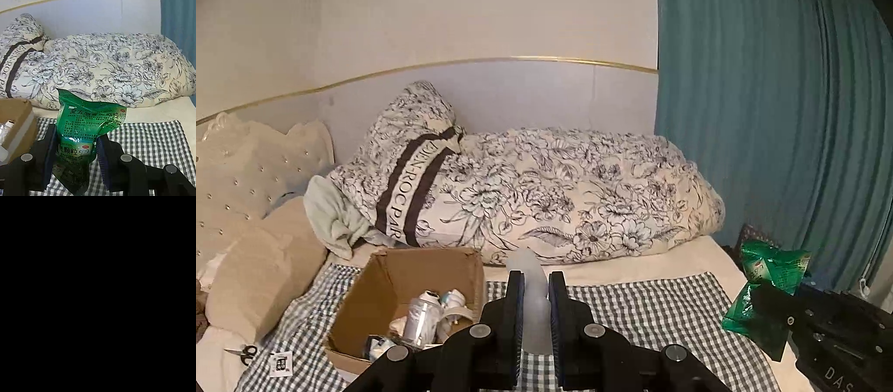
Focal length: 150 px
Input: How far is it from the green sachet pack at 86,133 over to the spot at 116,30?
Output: They're about 1.259 m apart.
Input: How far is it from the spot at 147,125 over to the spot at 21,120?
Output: They're about 0.454 m apart.
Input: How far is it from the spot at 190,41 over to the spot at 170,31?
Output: They're about 0.225 m apart.
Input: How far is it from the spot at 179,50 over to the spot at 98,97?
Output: They're about 0.578 m apart.
